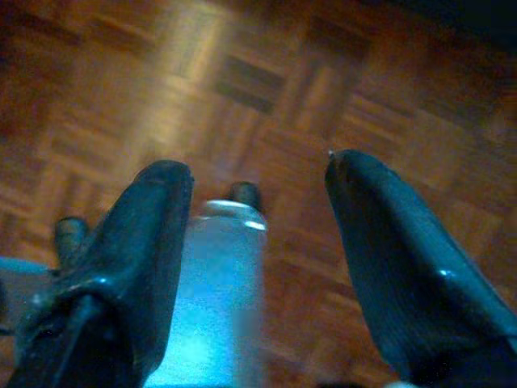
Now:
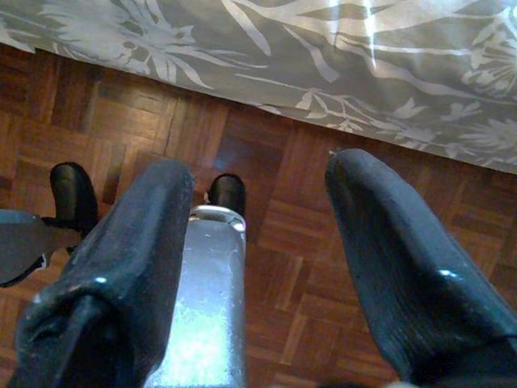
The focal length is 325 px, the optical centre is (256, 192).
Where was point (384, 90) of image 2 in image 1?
out of view
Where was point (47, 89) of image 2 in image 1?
out of view
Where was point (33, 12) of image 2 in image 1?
out of view
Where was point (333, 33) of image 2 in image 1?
out of view
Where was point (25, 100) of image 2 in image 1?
out of view
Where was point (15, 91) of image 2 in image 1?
out of view
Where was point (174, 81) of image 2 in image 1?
out of view
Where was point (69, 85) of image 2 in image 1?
out of view
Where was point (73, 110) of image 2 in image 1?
out of view
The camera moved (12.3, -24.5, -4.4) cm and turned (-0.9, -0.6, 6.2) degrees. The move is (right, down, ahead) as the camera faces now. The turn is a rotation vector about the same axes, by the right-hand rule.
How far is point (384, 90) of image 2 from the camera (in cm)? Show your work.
In image 1: out of view, so can't triangulate
Estimated depth: about 30.7 cm
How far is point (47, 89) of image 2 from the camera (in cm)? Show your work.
In image 1: out of view, so can't triangulate
Estimated depth: about 62.0 cm
